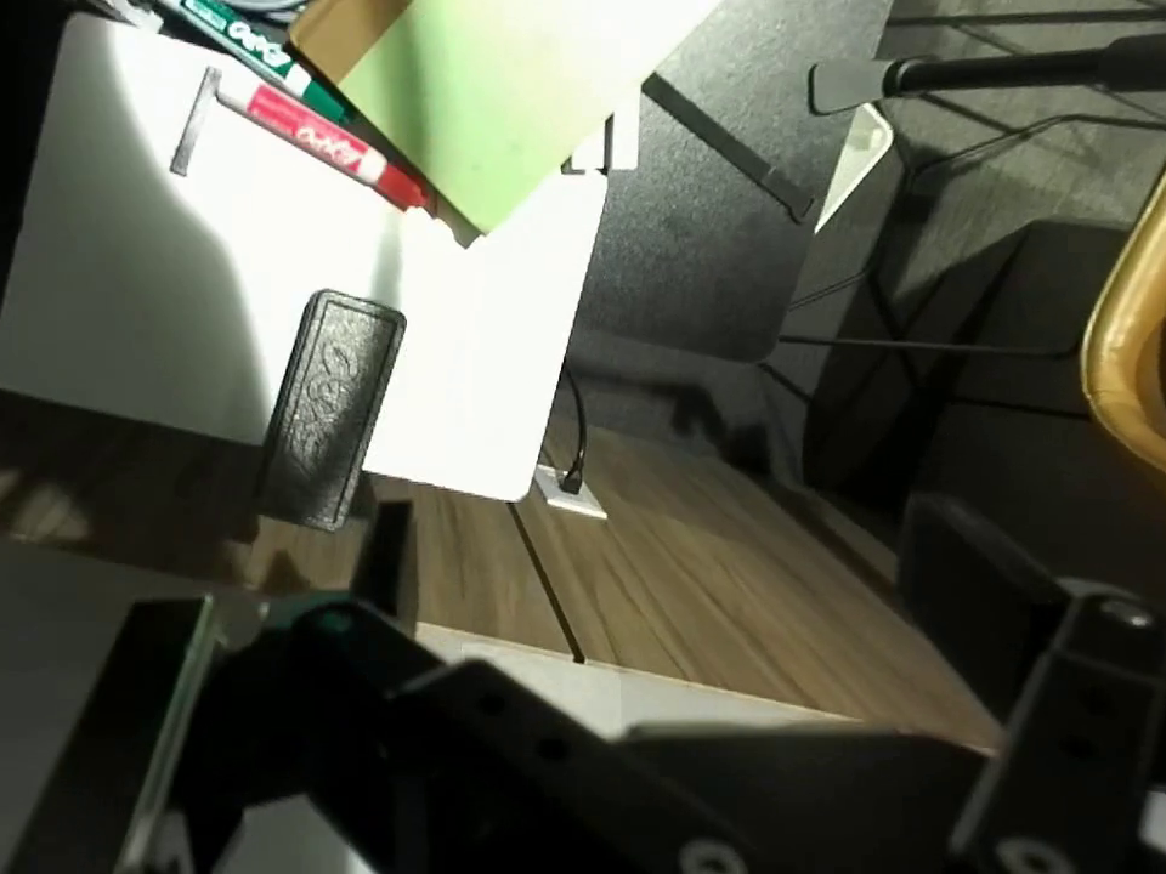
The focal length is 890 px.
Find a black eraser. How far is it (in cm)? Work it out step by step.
Pixel: (332, 414)
Opposite edges: (294, 523), (360, 297)
Apparent span = sqrt((360 - 294)^2 + (523 - 297)^2) = 235 px
Real span ≈ 12.6 cm
Distance = focal length * real span / apparent span = 890 * 12.6 / 235 = 47.7 cm
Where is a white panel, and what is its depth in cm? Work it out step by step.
Pixel: (481, 402)
Opposite edges: (28, 198), (567, 333)
Apparent span = sqrt((567 - 28)^2 + (333 - 198)^2) = 556 px
Real span ≈ 29.5 cm
Distance = focal length * real span / apparent span = 890 * 29.5 / 556 = 47.2 cm
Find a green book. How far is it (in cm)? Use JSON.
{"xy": [505, 111], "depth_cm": 46.2}
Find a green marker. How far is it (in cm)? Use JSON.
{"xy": [250, 50], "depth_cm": 45.8}
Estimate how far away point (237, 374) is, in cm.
48.7
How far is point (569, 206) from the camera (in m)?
0.505
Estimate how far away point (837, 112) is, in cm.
56.3
